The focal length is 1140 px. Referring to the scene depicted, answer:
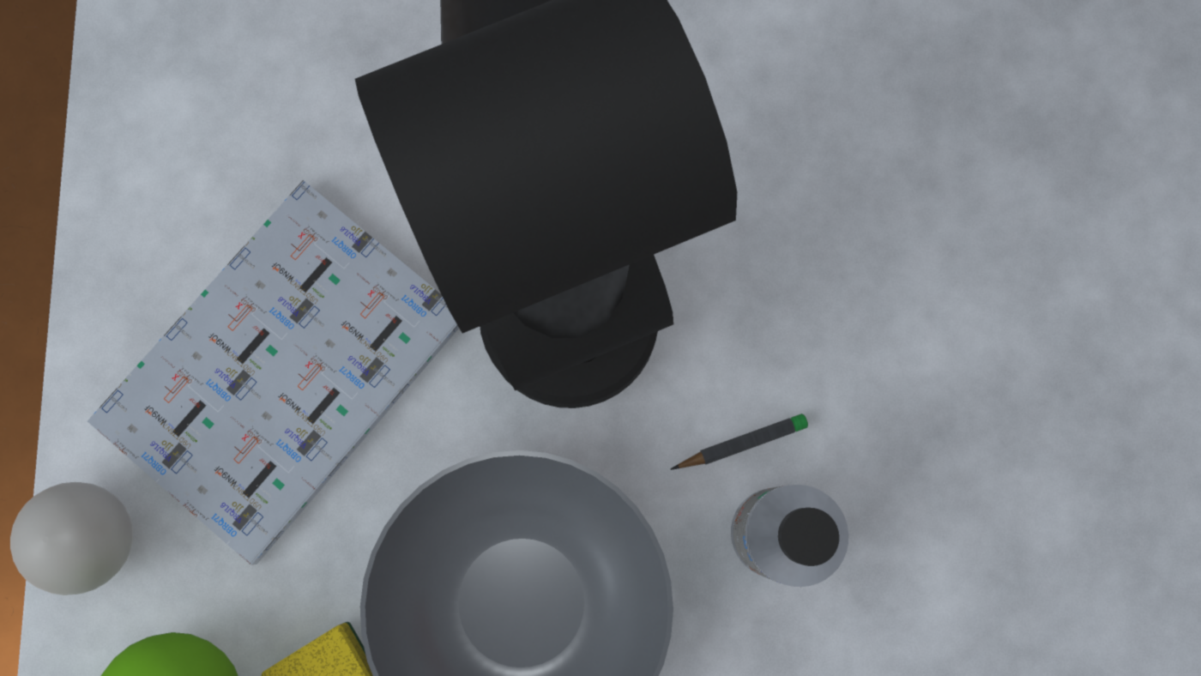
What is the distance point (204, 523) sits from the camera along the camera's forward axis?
701 millimetres

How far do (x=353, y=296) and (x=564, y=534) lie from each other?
0.201m

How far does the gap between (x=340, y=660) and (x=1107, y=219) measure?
0.559 metres

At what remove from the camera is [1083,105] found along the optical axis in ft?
2.469

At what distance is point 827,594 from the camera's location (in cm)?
70.5

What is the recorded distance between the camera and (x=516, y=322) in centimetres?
57.1

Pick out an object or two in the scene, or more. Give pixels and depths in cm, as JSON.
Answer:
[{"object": "bottle", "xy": [790, 534], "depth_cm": 58.8}, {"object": "ball", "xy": [71, 538], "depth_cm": 64.9}]

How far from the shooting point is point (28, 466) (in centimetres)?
148.9

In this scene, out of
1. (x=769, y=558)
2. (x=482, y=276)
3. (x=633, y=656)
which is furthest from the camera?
(x=633, y=656)

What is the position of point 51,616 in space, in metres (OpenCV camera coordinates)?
(-0.341, 0.173, 0.705)

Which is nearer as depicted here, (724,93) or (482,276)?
(482,276)

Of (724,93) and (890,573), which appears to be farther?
(724,93)

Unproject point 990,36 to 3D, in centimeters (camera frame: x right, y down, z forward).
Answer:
(26.1, -20.2, 76.0)

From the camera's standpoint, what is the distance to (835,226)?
741 millimetres

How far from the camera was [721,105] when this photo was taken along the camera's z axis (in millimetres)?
754

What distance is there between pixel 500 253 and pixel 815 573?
355 mm

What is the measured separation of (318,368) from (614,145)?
442mm

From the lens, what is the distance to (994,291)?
734 mm
